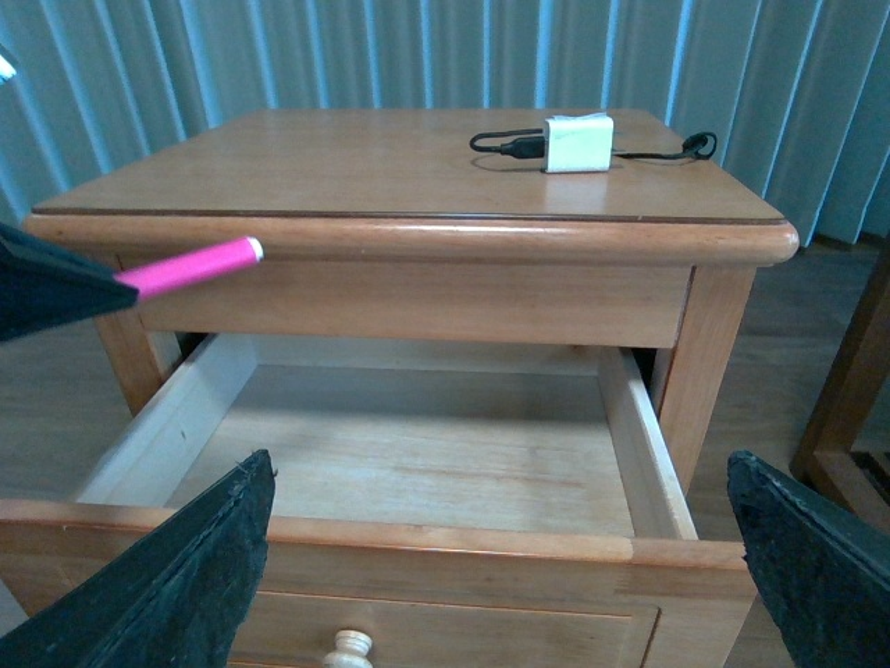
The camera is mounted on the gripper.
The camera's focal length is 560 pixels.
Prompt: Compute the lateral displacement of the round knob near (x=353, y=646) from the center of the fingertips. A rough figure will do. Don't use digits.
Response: left: fifty-five millimetres

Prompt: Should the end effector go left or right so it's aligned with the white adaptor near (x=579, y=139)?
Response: right

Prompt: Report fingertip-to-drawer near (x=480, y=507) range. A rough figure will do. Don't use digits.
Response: three hundred fifteen millimetres

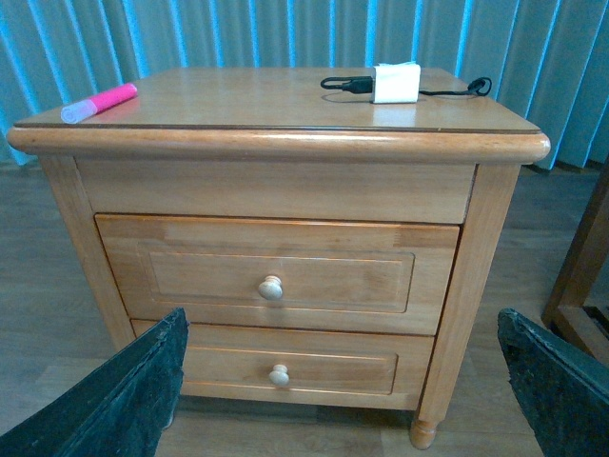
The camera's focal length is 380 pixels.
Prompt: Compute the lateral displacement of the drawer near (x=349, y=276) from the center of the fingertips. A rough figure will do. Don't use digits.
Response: right: thirty-nine millimetres

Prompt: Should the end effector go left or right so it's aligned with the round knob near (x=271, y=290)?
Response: left

